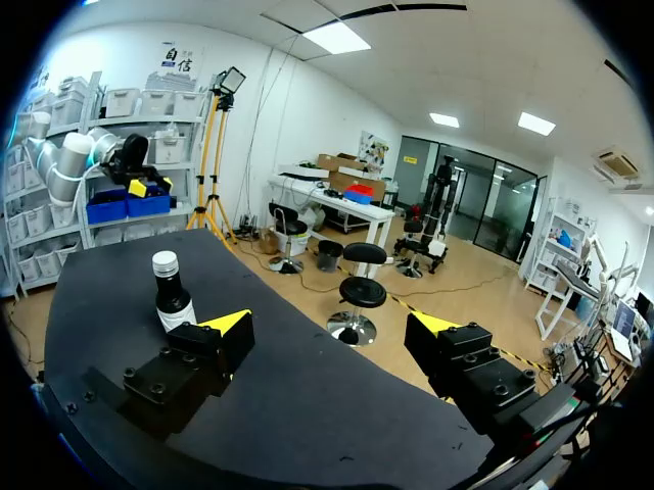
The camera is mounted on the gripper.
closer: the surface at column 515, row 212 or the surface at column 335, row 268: the surface at column 335, row 268
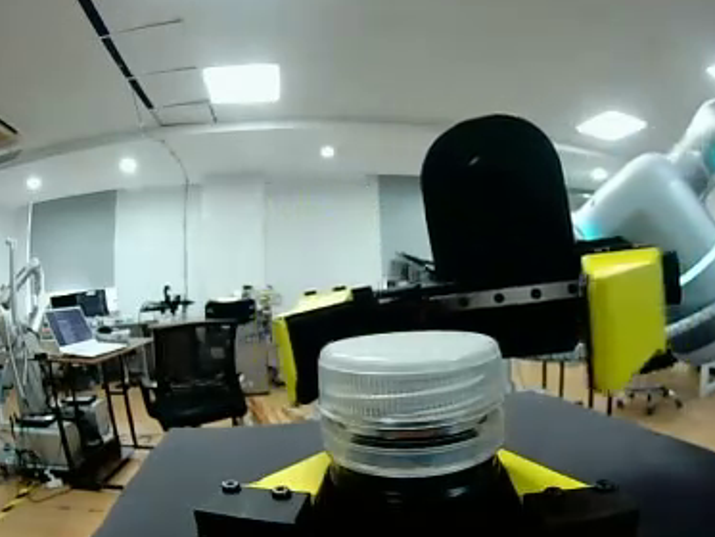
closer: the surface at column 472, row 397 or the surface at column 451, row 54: the surface at column 472, row 397
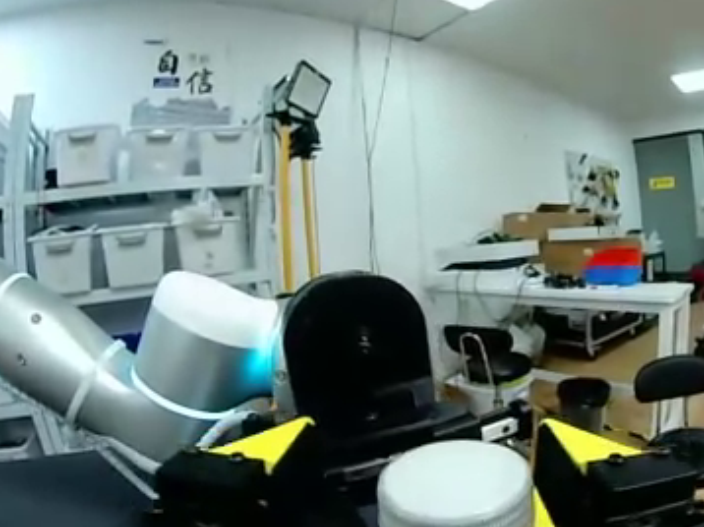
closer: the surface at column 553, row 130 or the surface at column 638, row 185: the surface at column 553, row 130
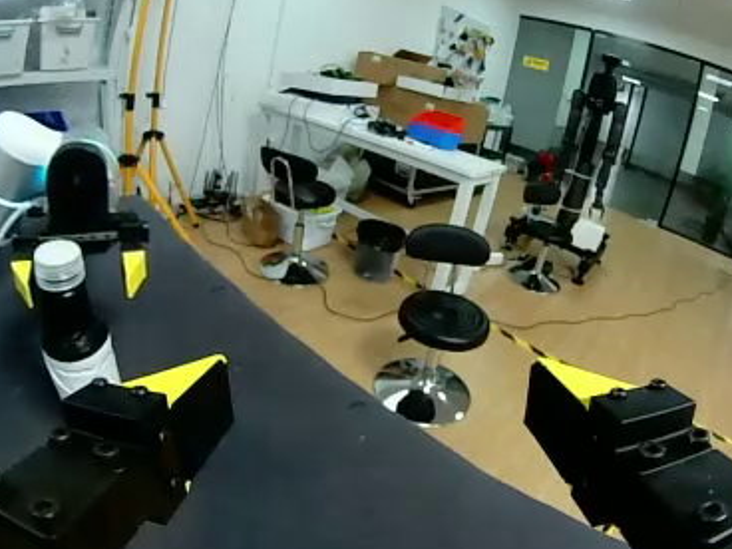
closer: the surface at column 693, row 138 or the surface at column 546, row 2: the surface at column 693, row 138
